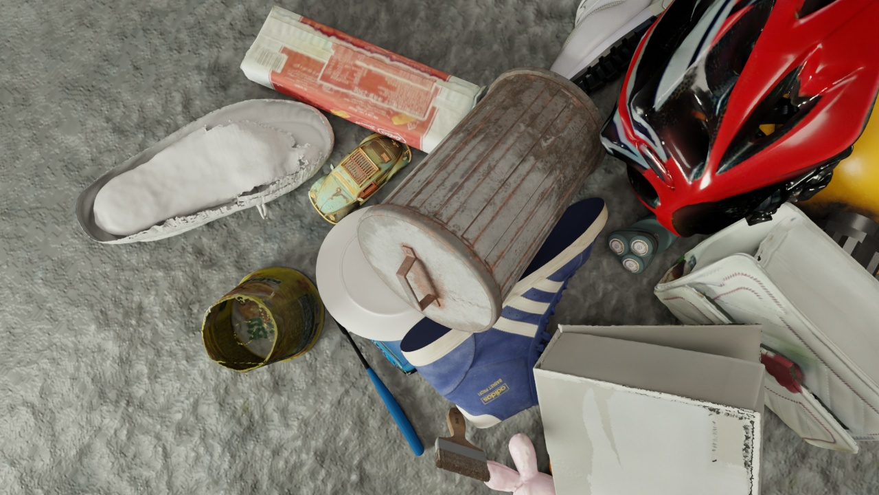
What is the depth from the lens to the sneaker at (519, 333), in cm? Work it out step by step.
Edges: (411, 364), (608, 211)
Real span across the line of sight ≈ 23.1 cm
Span in the image = √((608 - 411)² + (364 - 211)²) = 249 px
Focal length ≈ 630 px
Depth = focal length × real span / span in the image = 630 × 23.1 / 249 = 58.4 cm
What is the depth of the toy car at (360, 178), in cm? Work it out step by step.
Edges: (317, 212), (398, 141)
Real span across the line of sight ≈ 10.5 cm
Span in the image = √((398 - 317)² + (212 - 141)²) = 108 px
Depth = focal length × real span / span in the image = 630 × 10.5 / 108 = 61.2 cm
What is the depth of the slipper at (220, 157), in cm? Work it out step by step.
Edges: (77, 217), (333, 130)
Real span across the line of sight ≈ 26.2 cm
Span in the image = √((333 - 77)² + (217 - 130)²) = 270 px
Depth = focal length × real span / span in the image = 630 × 26.2 / 270 = 61.1 cm
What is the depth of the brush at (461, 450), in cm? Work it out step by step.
Edges: (448, 410), (489, 480)
Real span across the line of sight ≈ 7.3 cm
Span in the image = √((489 - 448)² + (480 - 410)²) = 81 px
Depth = focal length × real span / span in the image = 630 × 7.3 / 81 = 56.8 cm
